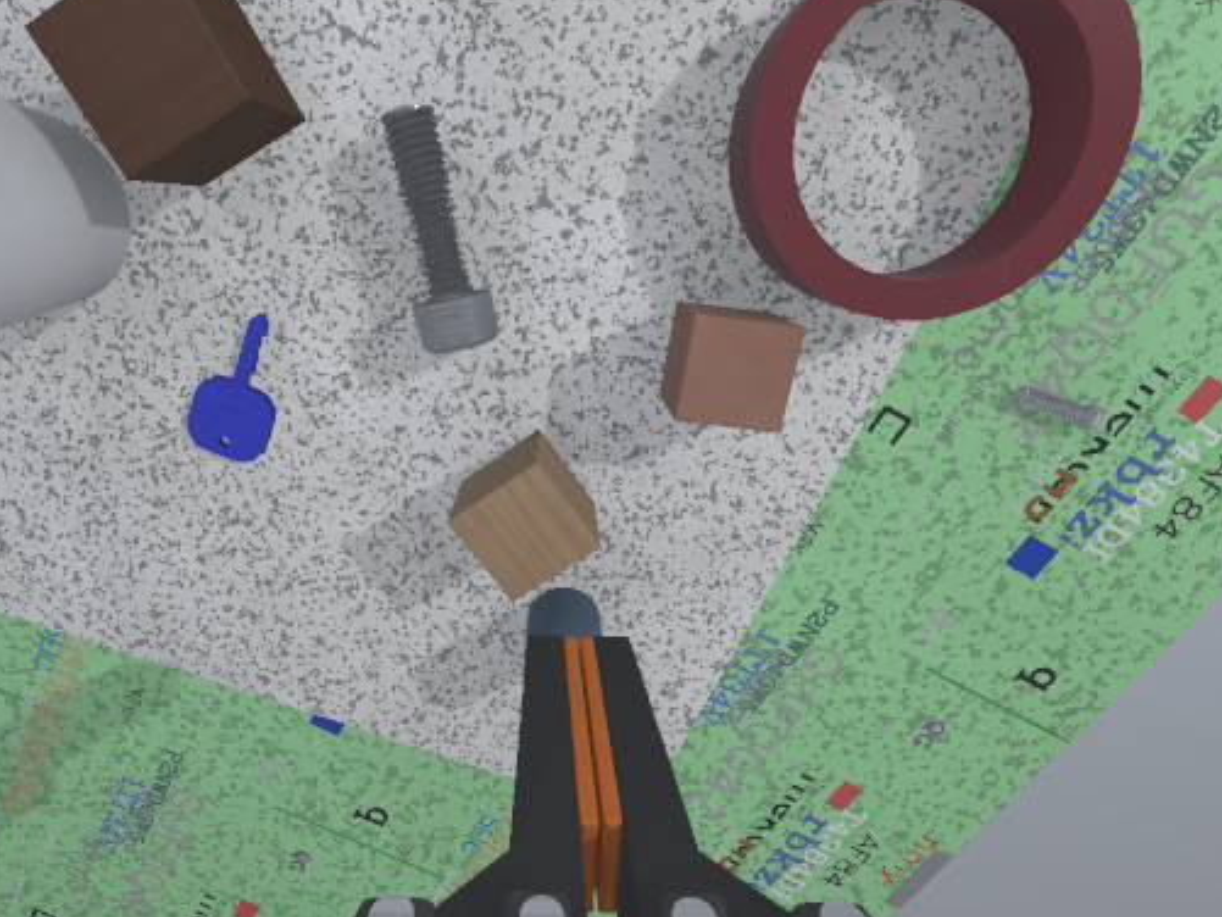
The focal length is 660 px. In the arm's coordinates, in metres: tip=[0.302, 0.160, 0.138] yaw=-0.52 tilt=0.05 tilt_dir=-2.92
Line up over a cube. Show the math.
Cube: pixel (525, 515)
Going straight down, the gripper lands at: (567, 456)
Error right in the image ≈ -0.013 m
Error up in the image ≈ -0.007 m
Image right, in the arm's axes = (cos(yaw), sin(yaw)) = (cos(-0.52), sin(-0.52)) = (0.868, -0.497)
Image up, in the arm's axes = (-sin(yaw), cos(yaw)) = (0.497, 0.868)
Move = error right × image right + error up × image up = -0.013 × (0.868, -0.497) + (-0.007) × (0.497, 0.868) = (-0.015, 0.000) m
New position = tip + move = (0.302, 0.160) + (-0.015, 0.000) = (0.287, 0.160) m
Distance to move = √((-0.015)² + 0.000²) = 0.015 m
Lined up before the move (within 0.02 m)? 0.015 < 0.02, so yes
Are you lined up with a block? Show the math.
Block: pixel (730, 367)
Going straight down, the gripper lands at: (567, 456)
Error right in the image ≈ 0.044 m
Error up in the image ≈ 0.039 m
Image right, in the arm's axes = (cos(yaw), sin(yaw)) = (cos(-0.52), sin(-0.52)) = (0.868, -0.497)
Image up, in the arm's axes = (-sin(yaw), cos(yaw)) = (0.497, 0.868)
Move = error right × image right + error up × image up = 0.044 × (0.868, -0.497) + 0.039 × (0.497, 0.868) = (0.058, 0.012) m
New position = tip + move = (0.302, 0.160) + (0.058, 0.012) = (0.360, 0.172) m
Distance to move = √(0.058² + 0.012²) = 0.059 m
Lined up (within 0.02 m)? 0.059 ≥ 0.02, so no
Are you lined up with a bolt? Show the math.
Bolt: pixel (428, 201)
Going straight down, the gripper lands at: (567, 456)
Error right in the image ≈ -0.043 m
Error up in the image ≈ 0.083 m
Image right, in the arm's axes = (cos(yaw), sin(yaw)) = (cos(-0.52), sin(-0.52)) = (0.868, -0.497)
Image up, in the arm's axes = (-sin(yaw), cos(yaw)) = (0.497, 0.868)
Move = error right × image right + error up × image up = -0.043 × (0.868, -0.497) + 0.083 × (0.497, 0.868) = (0.004, 0.093) m
New position = tip + move = (0.302, 0.160) + (0.004, 0.093) = (0.306, 0.253) m
Distance to move = √(0.004² + 0.093²) = 0.093 m
Lined up (within 0.02 m)? 0.093 ≥ 0.02, so no
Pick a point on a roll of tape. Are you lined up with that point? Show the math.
Roll of tape: pixel (1067, 106)
Going straight down, the gripper lands at: (567, 456)
Error right in the image ≈ 0.131 m
Error up in the image ≈ 0.110 m
Image right, in the arm's axes = (cos(yaw), sin(yaw)) = (cos(-0.52), sin(-0.52)) = (0.868, -0.497)
Image up, in the arm's axes = (-sin(yaw), cos(yaw)) = (0.497, 0.868)
Move = error right × image right + error up × image up = 0.131 × (0.868, -0.497) + 0.110 × (0.497, 0.868) = (0.168, 0.030) m
New position = tip + move = (0.302, 0.160) + (0.168, 0.030) = (0.470, 0.190) m
Distance to move = √(0.168² + 0.030²) = 0.171 m
Lined up (within 0.02 m)? 0.171 ≥ 0.02, so no
